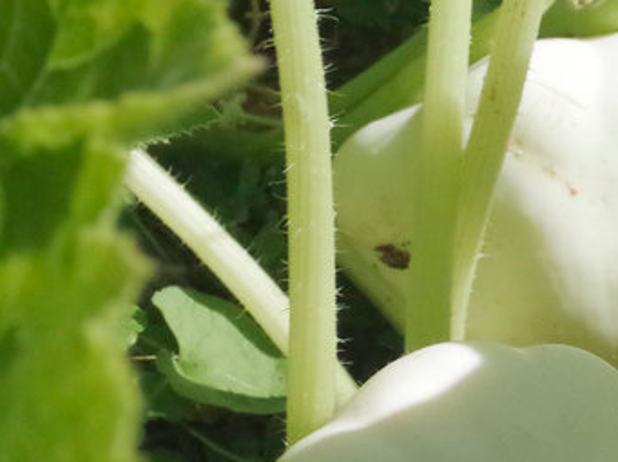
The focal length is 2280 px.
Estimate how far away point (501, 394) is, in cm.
73.0
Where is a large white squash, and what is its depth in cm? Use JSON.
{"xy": [604, 202], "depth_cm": 83.1}
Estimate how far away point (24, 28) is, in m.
0.578
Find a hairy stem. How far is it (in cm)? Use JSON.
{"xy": [218, 252], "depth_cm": 80.1}
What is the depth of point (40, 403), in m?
0.507
